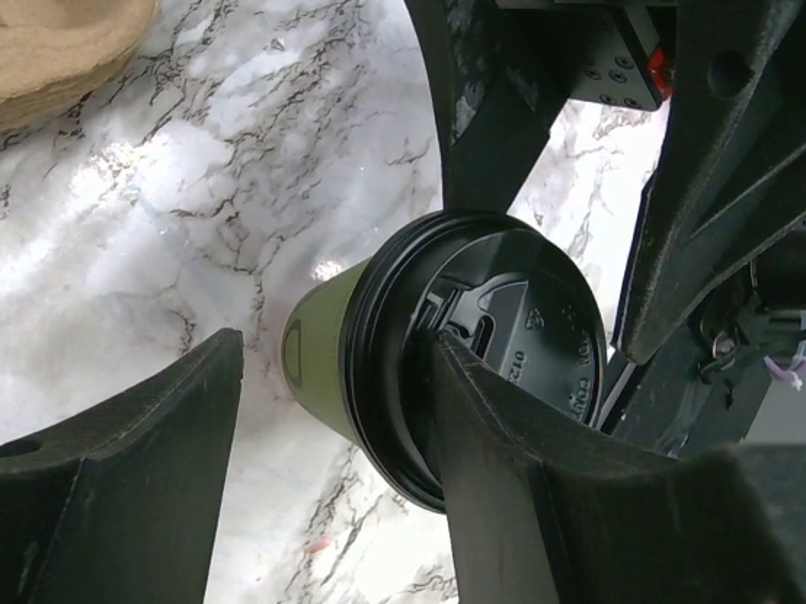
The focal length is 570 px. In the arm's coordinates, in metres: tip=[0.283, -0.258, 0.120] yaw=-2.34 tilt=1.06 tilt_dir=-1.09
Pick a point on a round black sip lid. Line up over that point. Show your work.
Round black sip lid: pixel (467, 272)
Where the gripper would land: (216, 338)
Gap right in the picture ≈ 0.031 m
Gap up in the picture ≈ 0.019 m
Picture right, in the arm's axes = (cos(yaw), sin(yaw)) = (cos(-2.34), sin(-2.34)) = (-0.696, -0.718)
Picture up, in the arm's axes = (-sin(yaw), cos(yaw)) = (0.718, -0.696)
Move = gap right × picture right + gap up × picture up = 0.031 × (-0.696, -0.718) + 0.019 × (0.718, -0.696) = (-0.008, -0.035) m
New position = tip + move = (0.283, -0.258) + (-0.008, -0.035) = (0.275, -0.293) m
Distance to move = √((-0.008)² + (-0.035)²) = 0.036 m
Lined up before the move (within 0.02 m)? 0.036 ≥ 0.02, so no
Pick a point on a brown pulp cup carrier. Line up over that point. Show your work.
Brown pulp cup carrier: pixel (19, 10)
Where the gripper would land: (216, 338)
Gap right in the picture ≈ -0.079 m
Gap up in the picture ≈ 0.107 m
Picture right, in the arm's axes = (cos(yaw), sin(yaw)) = (cos(-2.34), sin(-2.34)) = (-0.696, -0.718)
Picture up, in the arm's axes = (-sin(yaw), cos(yaw)) = (0.718, -0.696)
Move = gap right × picture right + gap up × picture up = -0.079 × (-0.696, -0.718) + 0.107 × (0.718, -0.696) = (0.132, -0.018) m
New position = tip + move = (0.283, -0.258) + (0.132, -0.018) = (0.415, -0.276) m
Distance to move = √(0.132² + (-0.018)²) = 0.133 m
Lined up before the move (within 0.02 m)? 0.133 ≥ 0.02, so no
